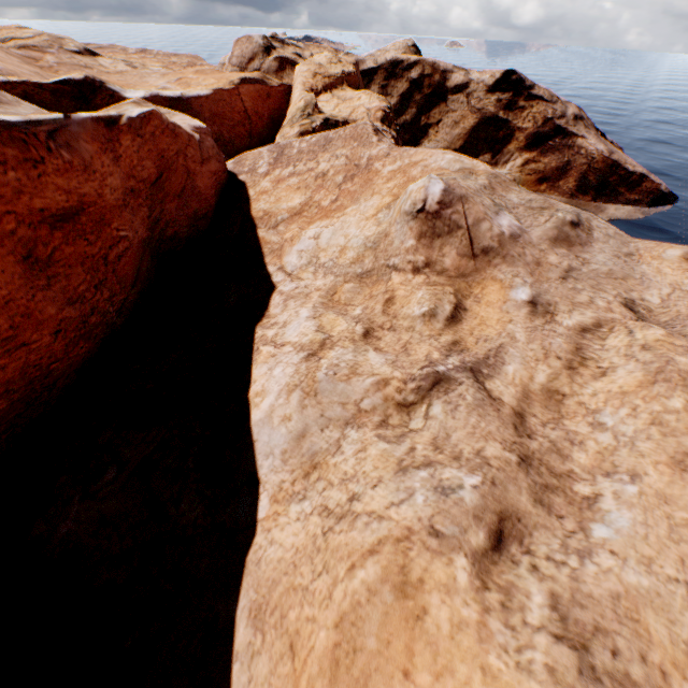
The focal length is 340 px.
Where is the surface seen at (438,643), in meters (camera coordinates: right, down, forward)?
(1.62, 5.15, 5.92)

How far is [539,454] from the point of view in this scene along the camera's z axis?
28.3ft

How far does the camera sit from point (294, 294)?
47.5 ft

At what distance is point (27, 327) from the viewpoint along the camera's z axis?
29.1 feet

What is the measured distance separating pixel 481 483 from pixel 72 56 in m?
44.8

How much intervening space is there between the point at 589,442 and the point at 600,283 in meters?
6.33

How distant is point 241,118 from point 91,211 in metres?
23.3

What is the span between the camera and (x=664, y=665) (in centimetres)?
545

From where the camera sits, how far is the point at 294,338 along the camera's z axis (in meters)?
12.4

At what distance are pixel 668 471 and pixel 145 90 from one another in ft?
111

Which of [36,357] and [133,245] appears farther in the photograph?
[133,245]

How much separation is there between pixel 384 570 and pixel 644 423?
7322 millimetres

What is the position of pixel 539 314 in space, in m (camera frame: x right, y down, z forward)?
(6.41, -0.97, 11.30)

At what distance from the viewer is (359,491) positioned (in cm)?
805

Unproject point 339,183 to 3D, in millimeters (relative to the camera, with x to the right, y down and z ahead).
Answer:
(-251, -8351, 17875)

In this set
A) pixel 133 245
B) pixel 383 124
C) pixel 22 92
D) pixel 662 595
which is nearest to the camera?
pixel 662 595

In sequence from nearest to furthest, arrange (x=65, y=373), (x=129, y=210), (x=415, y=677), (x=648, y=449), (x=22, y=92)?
(x=415, y=677) < (x=648, y=449) < (x=65, y=373) < (x=129, y=210) < (x=22, y=92)

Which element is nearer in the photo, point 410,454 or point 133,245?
point 410,454

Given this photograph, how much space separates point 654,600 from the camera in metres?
6.12

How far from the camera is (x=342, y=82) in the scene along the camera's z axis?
32781 mm

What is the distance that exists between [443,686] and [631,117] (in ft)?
330

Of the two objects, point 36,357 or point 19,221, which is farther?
point 36,357

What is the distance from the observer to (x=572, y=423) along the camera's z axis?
30.3 feet
